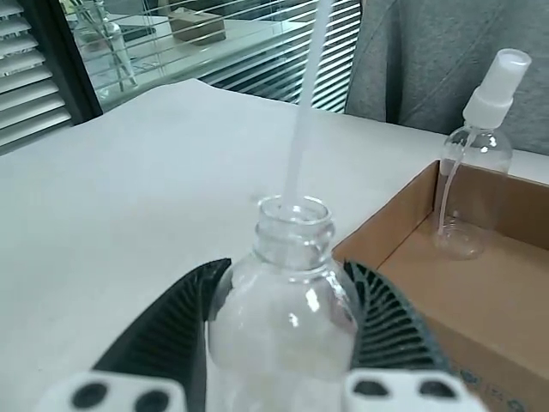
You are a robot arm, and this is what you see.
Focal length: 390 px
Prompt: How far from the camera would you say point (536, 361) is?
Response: 223 mm

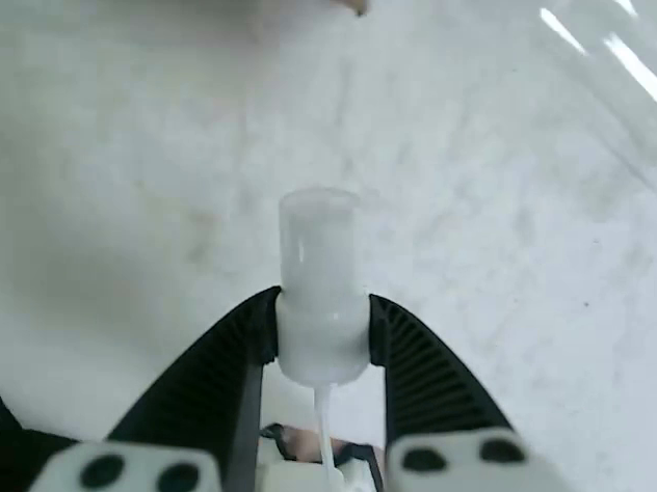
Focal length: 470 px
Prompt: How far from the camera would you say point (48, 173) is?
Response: 192 mm

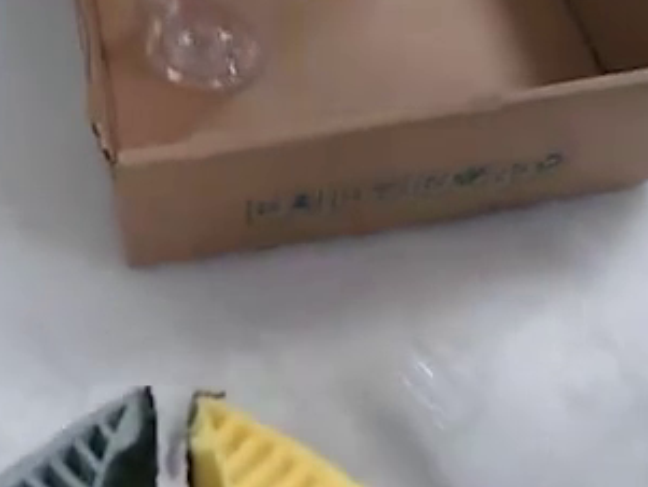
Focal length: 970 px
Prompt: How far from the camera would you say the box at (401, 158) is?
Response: 253 mm

